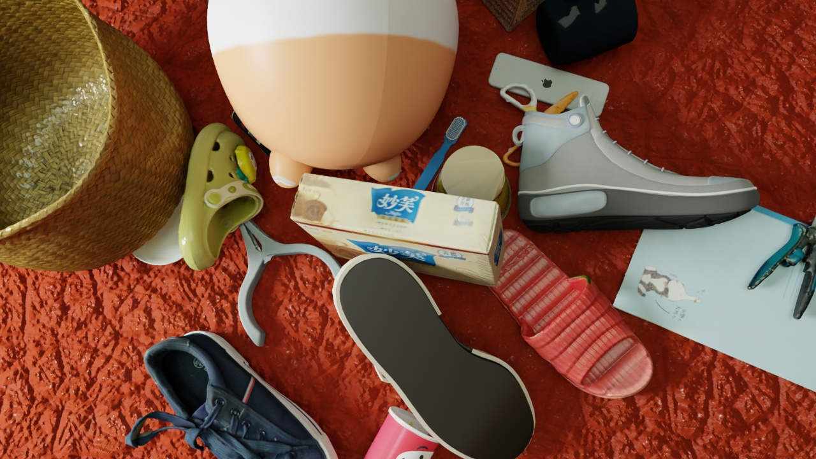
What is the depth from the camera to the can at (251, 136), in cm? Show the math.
Edge pixels: (231, 113), (269, 155)
Physical span across the view ≈ 7.2 cm
Apparent span = √((269 − 231)² + (155 − 113)²) = 57 px
Focal length ≈ 580 px
Distance from the camera = focal length × physical span / apparent span = 580 × 7.2 / 57 = 73.3 cm
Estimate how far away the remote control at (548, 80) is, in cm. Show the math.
Edge pixels: (491, 68), (605, 102)
Physical span across the view ≈ 15.0 cm
Apparent span = √((605 − 491)² + (102 − 68)²) = 119 px
Distance from the camera = focal length × physical span / apparent span = 580 × 15.0 / 119 = 73.1 cm
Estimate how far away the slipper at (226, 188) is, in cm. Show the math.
Edge pixels: (221, 123), (198, 271)
Physical span across the view ≈ 17.7 cm
Apparent span = √((221 − 198)² + (271 − 123)²) = 150 px
Distance from the camera = focal length × physical span / apparent span = 580 × 17.7 / 150 = 68.4 cm
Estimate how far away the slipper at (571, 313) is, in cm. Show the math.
Edge pixels: (503, 238), (651, 377)
Physical span across the view ≈ 23.5 cm
Apparent span = √((651 − 503)² + (377 − 238)²) = 203 px
Distance from the camera = focal length × physical span / apparent span = 580 × 23.5 / 203 = 67.1 cm
